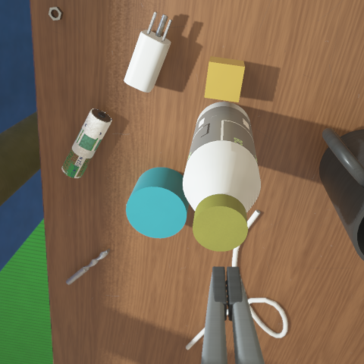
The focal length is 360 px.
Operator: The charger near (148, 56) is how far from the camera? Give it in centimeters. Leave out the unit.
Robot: 28.4
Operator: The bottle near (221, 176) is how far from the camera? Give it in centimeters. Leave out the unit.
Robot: 20.9
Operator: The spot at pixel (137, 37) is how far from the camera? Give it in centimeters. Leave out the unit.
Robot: 30.7
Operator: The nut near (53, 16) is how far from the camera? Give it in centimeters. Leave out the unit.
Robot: 30.4
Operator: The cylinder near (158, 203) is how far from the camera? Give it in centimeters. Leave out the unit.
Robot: 33.4
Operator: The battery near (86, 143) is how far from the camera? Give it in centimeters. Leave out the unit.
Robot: 33.6
